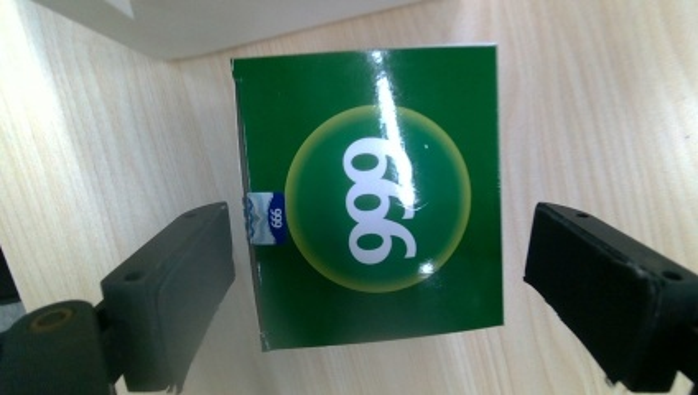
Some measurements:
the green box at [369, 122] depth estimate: 10 cm
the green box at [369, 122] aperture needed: 7 cm
